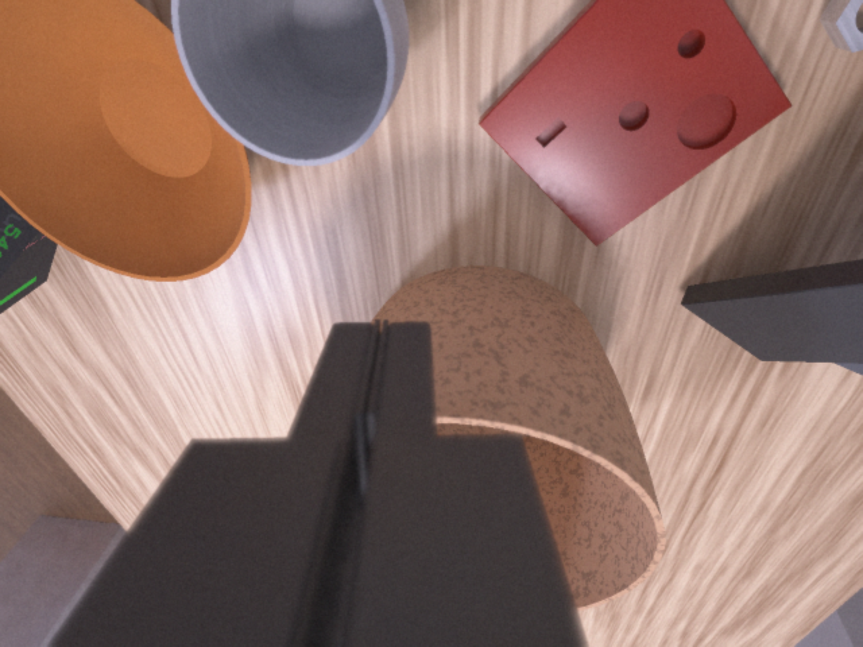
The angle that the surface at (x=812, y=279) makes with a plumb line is 0°.
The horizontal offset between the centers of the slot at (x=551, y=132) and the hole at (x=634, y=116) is 3 cm.
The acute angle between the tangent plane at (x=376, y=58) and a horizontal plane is 0°.
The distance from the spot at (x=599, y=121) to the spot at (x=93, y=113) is 20 cm.
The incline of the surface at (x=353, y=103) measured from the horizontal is 75°.
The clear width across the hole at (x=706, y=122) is 2 cm.
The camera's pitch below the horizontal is 51°.
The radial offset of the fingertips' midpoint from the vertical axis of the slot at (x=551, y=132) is 4 cm.
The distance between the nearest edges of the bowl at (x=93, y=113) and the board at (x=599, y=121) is 8 cm.
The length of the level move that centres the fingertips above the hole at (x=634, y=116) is 7 cm.
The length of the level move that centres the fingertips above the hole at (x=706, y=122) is 9 cm.
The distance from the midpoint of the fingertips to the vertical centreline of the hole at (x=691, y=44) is 9 cm.
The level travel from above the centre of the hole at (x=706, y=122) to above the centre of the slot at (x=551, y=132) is 5 cm.
